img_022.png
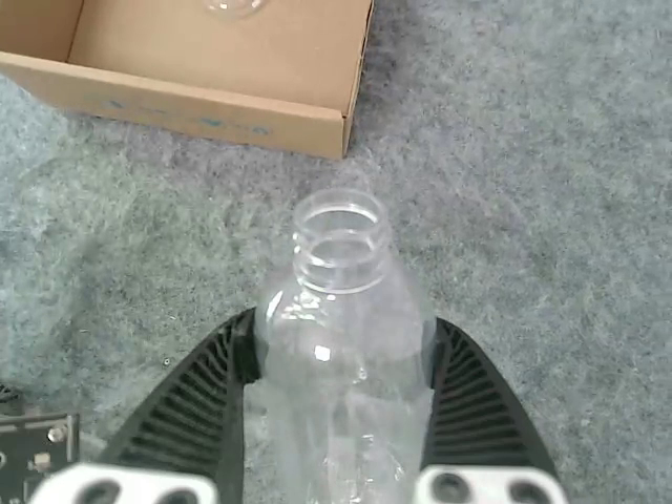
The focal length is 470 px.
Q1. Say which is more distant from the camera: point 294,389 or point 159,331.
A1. point 159,331

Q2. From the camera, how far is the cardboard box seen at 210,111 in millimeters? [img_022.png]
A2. 215

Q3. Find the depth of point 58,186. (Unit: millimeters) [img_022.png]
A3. 248

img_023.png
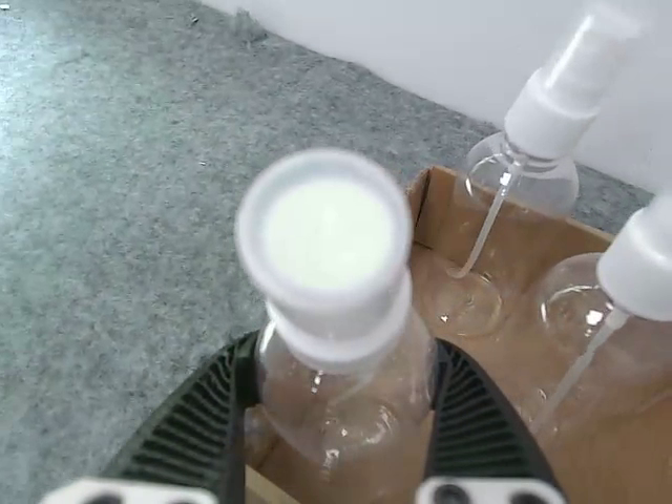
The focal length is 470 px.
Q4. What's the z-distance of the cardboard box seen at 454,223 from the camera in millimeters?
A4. 232

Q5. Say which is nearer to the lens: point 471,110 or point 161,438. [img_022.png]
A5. point 161,438

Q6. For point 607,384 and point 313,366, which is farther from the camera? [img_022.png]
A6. point 607,384

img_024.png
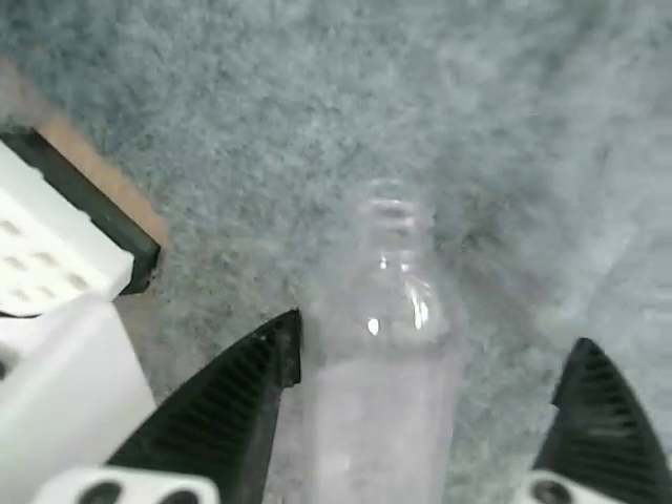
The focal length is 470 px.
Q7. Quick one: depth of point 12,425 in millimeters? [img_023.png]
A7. 190

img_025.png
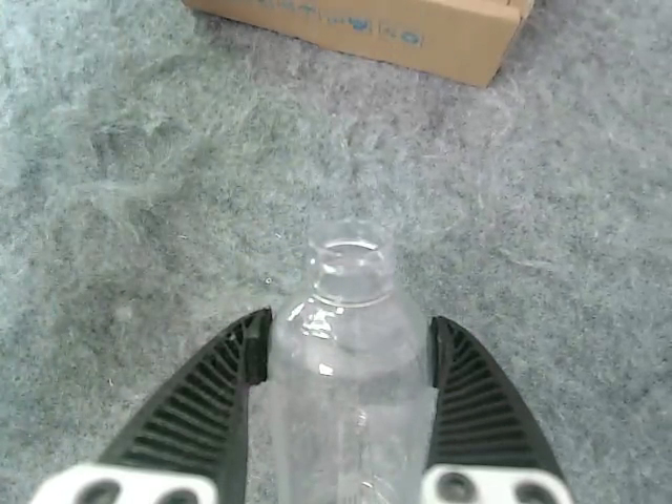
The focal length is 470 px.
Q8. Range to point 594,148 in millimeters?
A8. 224

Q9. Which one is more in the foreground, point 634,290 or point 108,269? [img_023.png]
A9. point 634,290

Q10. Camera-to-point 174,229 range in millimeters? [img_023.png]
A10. 260

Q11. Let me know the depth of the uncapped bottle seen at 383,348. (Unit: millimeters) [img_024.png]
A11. 141

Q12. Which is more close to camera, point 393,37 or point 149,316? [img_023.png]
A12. point 149,316

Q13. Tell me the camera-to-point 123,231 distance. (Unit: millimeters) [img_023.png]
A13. 257

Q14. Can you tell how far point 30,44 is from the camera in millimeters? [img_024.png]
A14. 122

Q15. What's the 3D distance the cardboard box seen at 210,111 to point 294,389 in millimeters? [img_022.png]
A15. 139

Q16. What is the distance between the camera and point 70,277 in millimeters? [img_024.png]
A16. 129

